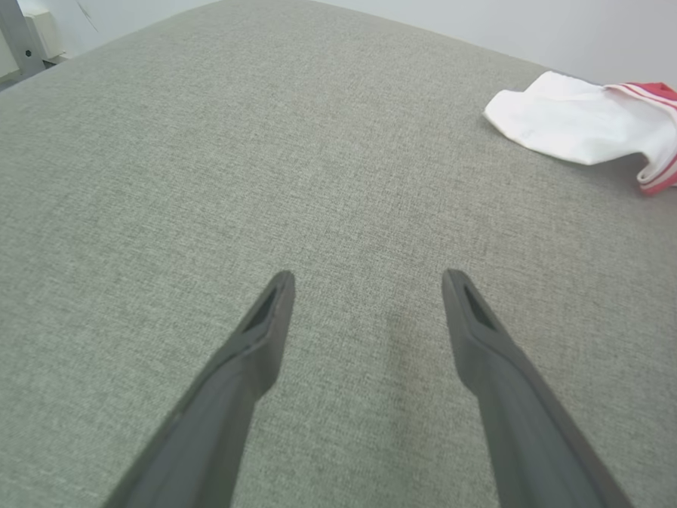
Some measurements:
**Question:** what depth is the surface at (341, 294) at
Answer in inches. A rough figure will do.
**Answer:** About 6 in from the camera.

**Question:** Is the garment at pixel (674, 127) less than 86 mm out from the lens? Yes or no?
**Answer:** No

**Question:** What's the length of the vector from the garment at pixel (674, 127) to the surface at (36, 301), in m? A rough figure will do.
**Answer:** Estimated: 0.32 m.

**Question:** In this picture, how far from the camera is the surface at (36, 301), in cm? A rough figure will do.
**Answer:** The surface at (36, 301) sits about 15 cm away.

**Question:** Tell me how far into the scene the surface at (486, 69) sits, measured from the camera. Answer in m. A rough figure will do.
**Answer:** I'd estimate 0.32 m.

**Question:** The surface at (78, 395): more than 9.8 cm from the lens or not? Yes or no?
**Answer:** Yes

